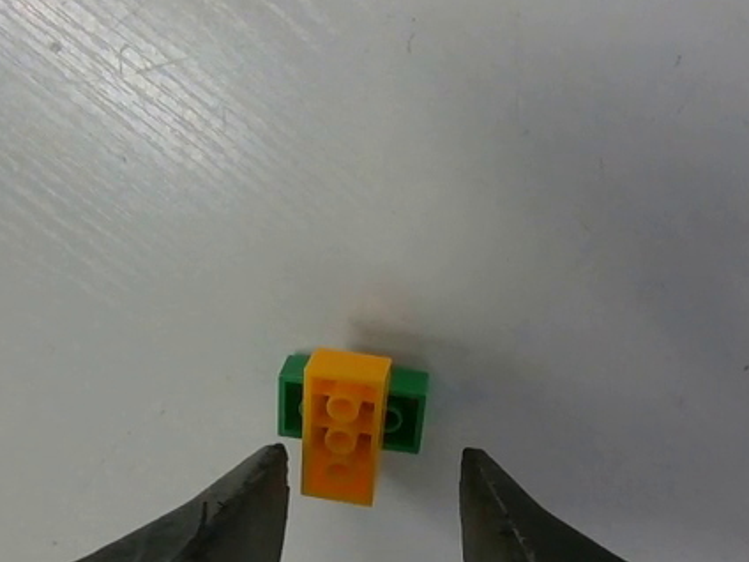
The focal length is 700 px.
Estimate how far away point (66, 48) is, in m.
0.128
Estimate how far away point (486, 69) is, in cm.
12.4
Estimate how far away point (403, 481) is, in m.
0.172
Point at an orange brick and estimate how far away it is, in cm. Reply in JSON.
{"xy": [343, 384], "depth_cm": 13.8}
